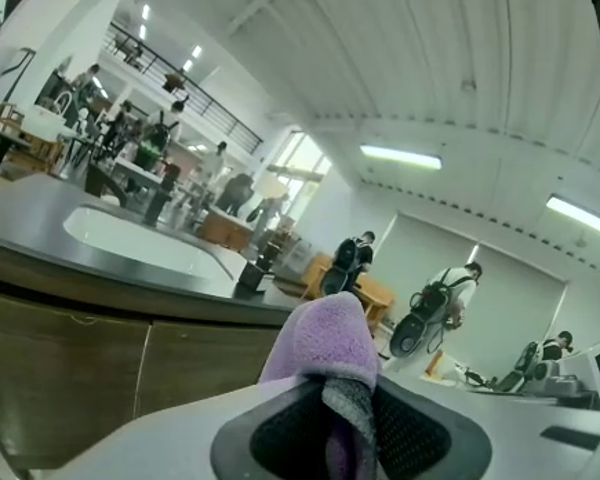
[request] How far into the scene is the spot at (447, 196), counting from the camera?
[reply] 319.5 centimeters.
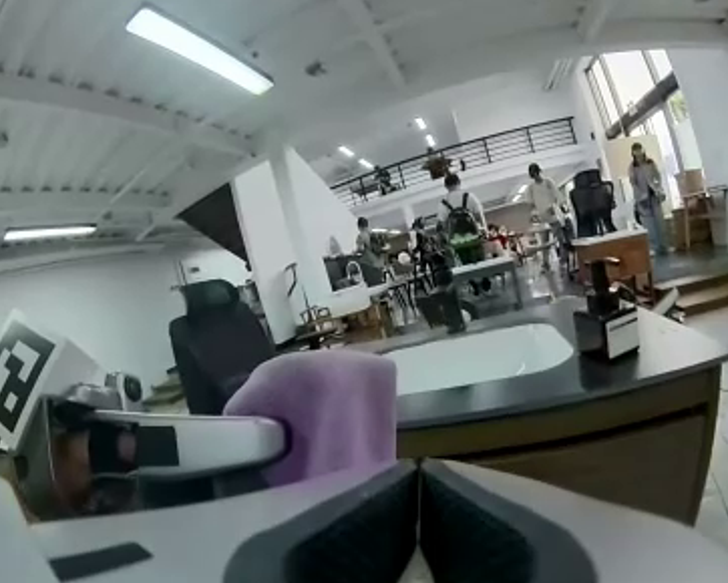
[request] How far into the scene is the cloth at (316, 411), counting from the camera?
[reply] 17.6 centimeters.
